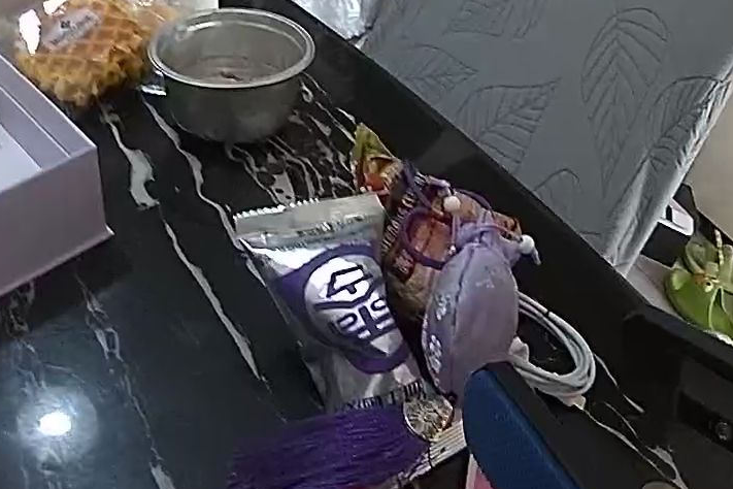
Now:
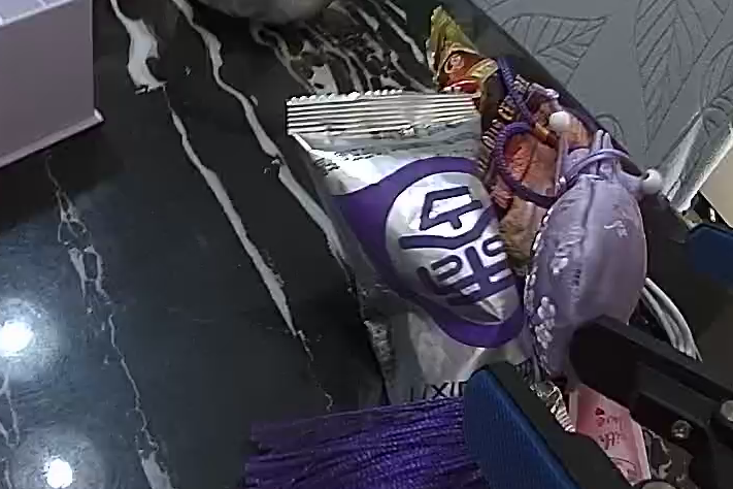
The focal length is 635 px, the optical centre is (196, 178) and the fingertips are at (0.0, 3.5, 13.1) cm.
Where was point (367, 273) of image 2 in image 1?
[300, 330]
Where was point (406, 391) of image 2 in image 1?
[333, 409]
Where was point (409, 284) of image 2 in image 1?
[325, 335]
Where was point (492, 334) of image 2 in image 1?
[382, 364]
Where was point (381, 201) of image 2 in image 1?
[300, 280]
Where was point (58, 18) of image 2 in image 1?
[75, 165]
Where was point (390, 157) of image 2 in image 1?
[307, 249]
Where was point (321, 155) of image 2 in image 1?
[259, 252]
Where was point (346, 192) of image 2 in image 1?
[278, 276]
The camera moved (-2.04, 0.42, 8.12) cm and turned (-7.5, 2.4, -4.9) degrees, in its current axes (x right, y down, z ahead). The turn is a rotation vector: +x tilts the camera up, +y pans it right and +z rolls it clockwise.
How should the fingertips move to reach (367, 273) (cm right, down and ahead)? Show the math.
Match in image 1: (300, 330)
Lens distortion: small
Corrected for the turn = (300, 330) rotated by (7.5, -2.4, 4.9) degrees = (261, 251)
Parallax in x = 261 - 367 = -106 px
Pixels from centre = 261 - 196 = 65 px
Depth = (focal length * move right - pixels from centre * move ahead) / parallax = (635 * (-2.04) - 65 * 8.12) / (-106) = (-1295.4 - 527.8) / (-106) = -1823.2 / (-106) = 17.2 cm
Right of the camera ≈ 4.8 cm
Down from the camera ≈ 2.7 cm
Offset = (right, down, depth) - fingertips = (4.8, 2.7, 17.2) - (0.0, 3.5, 13.1) = (4.8, -0.8, 4.1) cm
Would closing now pinch that exact spot? no
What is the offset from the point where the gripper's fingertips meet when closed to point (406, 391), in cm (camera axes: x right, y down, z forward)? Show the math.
Match in image 1: (333, 409)
Lens distortion: noticeable, but triangulation still works here
Corrected for the turn = (333, 409) rotated by (7.5, -2.4, 4.9) degrees = (285, 327)
Parallax in x = 285 - 406 = -121 px
Pixels from centre = 285 - 196 = 89 px
Depth = (focal length * move right - pixels from centre * move ahead) / parallax = (635 * (-2.04) - 89 * 8.12) / (-121) = (-1295.4 - 722.68) / (-121) = -2018.08 / (-121) = 16.7 cm
Right of the camera ≈ 6.0 cm
Down from the camera ≈ 6.1 cm
Offset = (right, down, depth) - fingertips = (6.0, 6.1, 16.7) - (0.0, 3.5, 13.1) = (6.0, 2.6, 3.6) cm
Would closing now pinch that exact spot? no
